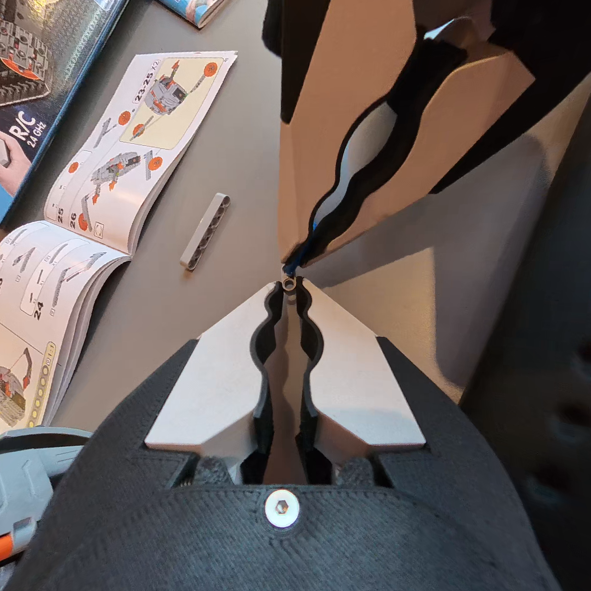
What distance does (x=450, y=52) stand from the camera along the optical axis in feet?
0.286

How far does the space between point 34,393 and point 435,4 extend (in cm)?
29.1

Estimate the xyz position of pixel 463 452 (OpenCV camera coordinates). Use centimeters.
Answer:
(3.7, 3.5, 6.1)

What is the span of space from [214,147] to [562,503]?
260mm

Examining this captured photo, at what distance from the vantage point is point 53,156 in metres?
0.289

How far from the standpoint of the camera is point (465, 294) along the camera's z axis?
13.4cm

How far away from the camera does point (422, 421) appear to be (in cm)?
6.8

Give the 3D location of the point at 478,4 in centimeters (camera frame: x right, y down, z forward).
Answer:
(5.3, -8.3, 8.8)

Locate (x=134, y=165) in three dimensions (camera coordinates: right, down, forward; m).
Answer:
(-0.129, -0.102, 0.230)

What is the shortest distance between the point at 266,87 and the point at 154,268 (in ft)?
0.509

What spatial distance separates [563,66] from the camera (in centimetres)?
8.6

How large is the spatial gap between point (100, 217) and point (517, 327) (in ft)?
0.889

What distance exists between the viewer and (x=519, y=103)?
9.2 cm

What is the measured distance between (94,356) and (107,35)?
0.325 m

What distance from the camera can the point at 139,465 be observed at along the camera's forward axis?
2.29 inches

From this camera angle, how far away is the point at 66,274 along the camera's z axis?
7.80 inches

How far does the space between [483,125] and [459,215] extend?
5.6 cm

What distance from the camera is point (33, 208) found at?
276 mm
